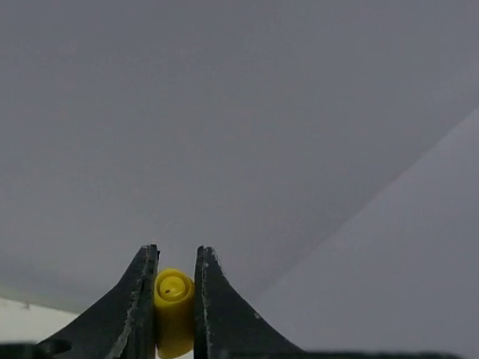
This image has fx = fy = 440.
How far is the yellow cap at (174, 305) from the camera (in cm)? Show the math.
True size ≈ 2.6 cm
Edge pixels: (174, 269), (174, 357)
Apparent size = 357 − 269 = 88 px
Distance = focal length × true size / apparent size = 440 × 2.6 / 88 = 13.0 cm
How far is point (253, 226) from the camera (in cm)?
81.2
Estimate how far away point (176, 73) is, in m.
0.540
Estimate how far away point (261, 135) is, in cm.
66.6
